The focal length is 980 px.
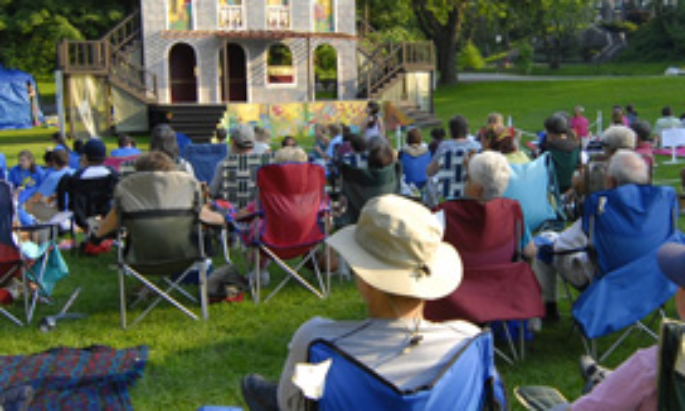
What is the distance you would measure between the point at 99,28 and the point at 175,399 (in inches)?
1024

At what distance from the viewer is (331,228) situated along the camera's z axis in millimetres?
8350

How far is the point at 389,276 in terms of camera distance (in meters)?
2.88

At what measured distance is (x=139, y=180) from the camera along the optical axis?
260 inches

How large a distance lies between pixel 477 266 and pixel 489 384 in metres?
3.00

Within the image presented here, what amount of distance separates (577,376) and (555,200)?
2679 mm

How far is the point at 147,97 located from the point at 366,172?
20.6 m

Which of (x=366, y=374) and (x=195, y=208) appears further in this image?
(x=195, y=208)

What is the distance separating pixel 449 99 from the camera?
3683cm

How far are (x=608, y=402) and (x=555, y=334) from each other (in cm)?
367

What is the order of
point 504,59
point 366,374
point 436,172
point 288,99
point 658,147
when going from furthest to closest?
1. point 504,59
2. point 288,99
3. point 658,147
4. point 436,172
5. point 366,374

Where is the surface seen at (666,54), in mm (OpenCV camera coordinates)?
(17887, -8298, 53964)

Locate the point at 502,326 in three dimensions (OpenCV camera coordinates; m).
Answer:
(1.01, 0.76, 6.06)

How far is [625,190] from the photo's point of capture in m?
5.59

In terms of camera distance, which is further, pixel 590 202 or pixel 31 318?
pixel 31 318

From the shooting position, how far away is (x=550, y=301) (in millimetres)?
6454

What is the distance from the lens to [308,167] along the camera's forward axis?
731 centimetres

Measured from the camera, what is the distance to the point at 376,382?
2491 mm

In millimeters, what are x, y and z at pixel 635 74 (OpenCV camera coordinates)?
(13648, -6047, 45405)

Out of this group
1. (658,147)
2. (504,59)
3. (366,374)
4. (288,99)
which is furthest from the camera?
(504,59)

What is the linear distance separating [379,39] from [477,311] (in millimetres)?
27329

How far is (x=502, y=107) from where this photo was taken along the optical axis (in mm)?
31434

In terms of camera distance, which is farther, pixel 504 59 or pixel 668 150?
pixel 504 59
